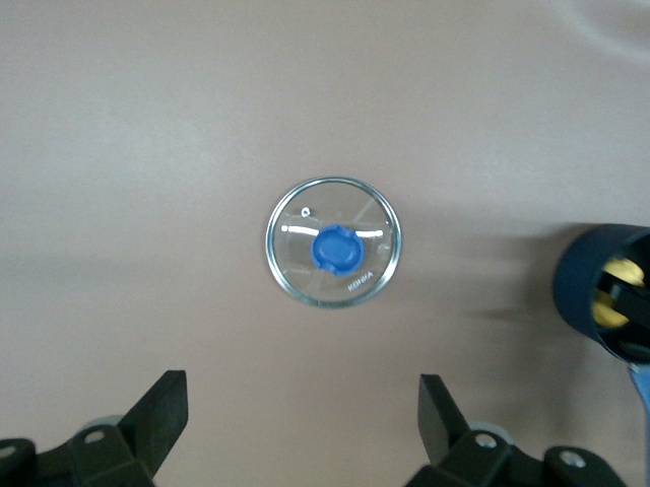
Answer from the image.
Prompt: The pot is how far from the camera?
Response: 49.3 centimetres

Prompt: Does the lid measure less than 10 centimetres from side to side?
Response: no

